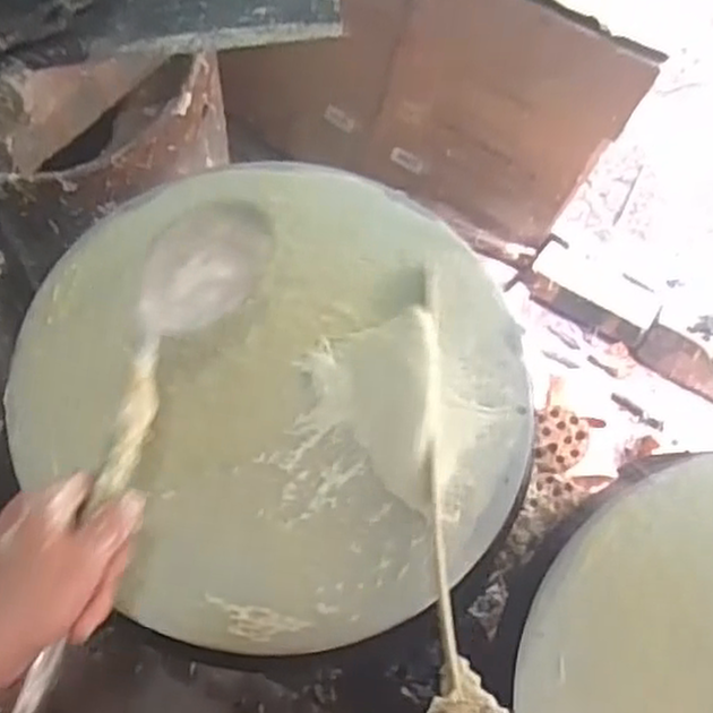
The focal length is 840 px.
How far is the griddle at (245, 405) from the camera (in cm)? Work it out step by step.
Edges: (4, 408), (532, 408)
Physical size ≈ 39.2 cm
Apparent size = 532 − 4 = 528 px
Depth = focal length × physical size / apparent size = 840 × 39.2 / 528 = 62.4 cm
